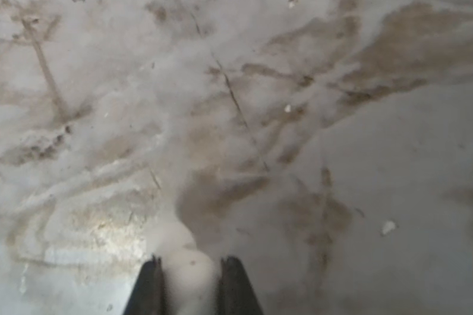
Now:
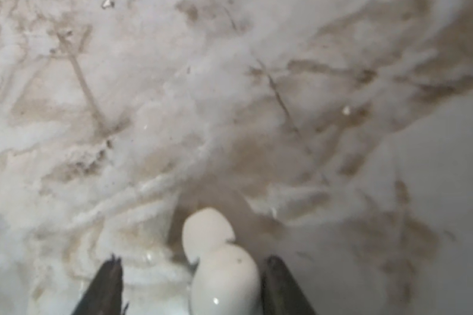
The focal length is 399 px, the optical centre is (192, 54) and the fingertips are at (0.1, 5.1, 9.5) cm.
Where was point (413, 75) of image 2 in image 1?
[341, 82]
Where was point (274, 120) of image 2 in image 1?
[227, 114]
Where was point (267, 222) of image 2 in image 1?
[213, 203]
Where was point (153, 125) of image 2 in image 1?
[114, 113]
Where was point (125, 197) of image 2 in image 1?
[80, 181]
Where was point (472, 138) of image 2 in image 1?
[380, 135]
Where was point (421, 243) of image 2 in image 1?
[338, 219]
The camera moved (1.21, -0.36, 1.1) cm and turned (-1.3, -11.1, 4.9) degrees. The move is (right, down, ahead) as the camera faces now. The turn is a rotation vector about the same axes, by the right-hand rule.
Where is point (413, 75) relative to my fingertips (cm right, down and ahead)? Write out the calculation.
Same point in image 1: (341, 82)
Lens distortion: small
Without the rotation = (341, 82) rotated by (1.3, 11.1, -4.9) degrees = (439, 58)
Disparity in x = 439 - 413 = 26 px
Pixels from centre = 439 - 192 = 247 px
Depth = (focal length * move right - pixels from centre * move ahead) / disparity = (399 * 1.21 - 247 * 1.1) / 26 = (482.79 - 271.7) / 26 = 211.09 / 26 = 8.1 cm
Right of the camera = (x - centre x) * depth / focal length = (413 - 192) * 8.1 / 399 = 4.5 cm
Down from the camera = (y - centre y) * depth / focal length = (75 - 54) * 8.1 / 399 = 0.4 cm
From the fingertips = (right, down, depth) - fingertips = (4.5, 0.4, 8.1) - (0.1, 5.1, 9.5) = (4.4, -4.7, -1.4) cm
Would the fingertips close on that exact spot? no
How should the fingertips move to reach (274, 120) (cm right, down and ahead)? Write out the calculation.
Same point in image 1: (227, 114)
Lens distortion: small
Without the rotation = (227, 114) rotated by (1.3, 11.1, -4.9) degrees = (312, 100)
Disparity in x = 312 - 274 = 38 px
Pixels from centre = 312 - 192 = 120 px
Depth = (focal length * move right - pixels from centre * move ahead) / disparity = (399 * 1.21 - 120 * 1.1) / 38 = (482.79 - 132) / 38 = 350.79 / 38 = 9.2 cm
Right of the camera = (x - centre x) * depth / focal length = (274 - 192) * 9.2 / 399 = 1.9 cm
Down from the camera = (y - centre y) * depth / focal length = (120 - 54) * 9.2 / 399 = 1.5 cm
From the fingertips = (right, down, depth) - fingertips = (1.9, 1.5, 9.2) - (0.1, 5.1, 9.5) = (1.8, -3.6, -0.3) cm
Would the fingertips close on that exact spot? no
